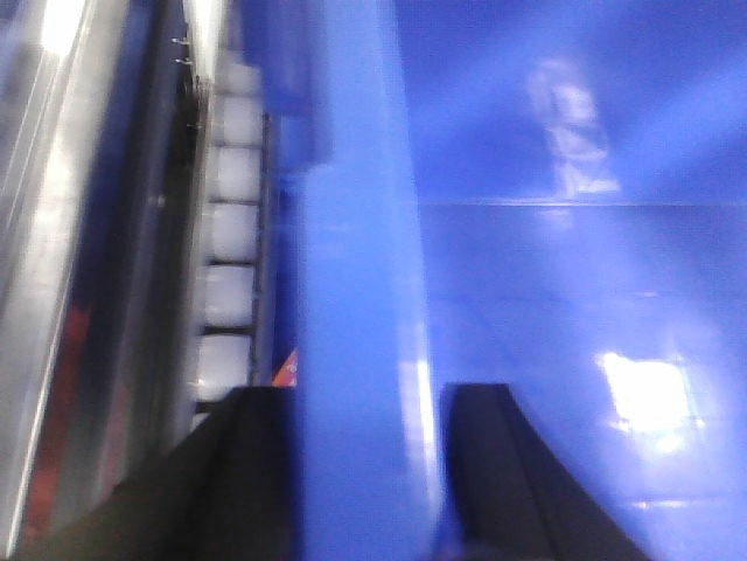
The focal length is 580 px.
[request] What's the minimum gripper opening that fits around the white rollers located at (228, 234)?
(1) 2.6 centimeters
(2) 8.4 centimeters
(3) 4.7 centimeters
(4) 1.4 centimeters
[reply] (1) 2.6 centimeters
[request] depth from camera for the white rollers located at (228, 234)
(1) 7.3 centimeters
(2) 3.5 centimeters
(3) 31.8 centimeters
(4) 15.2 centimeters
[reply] (3) 31.8 centimeters
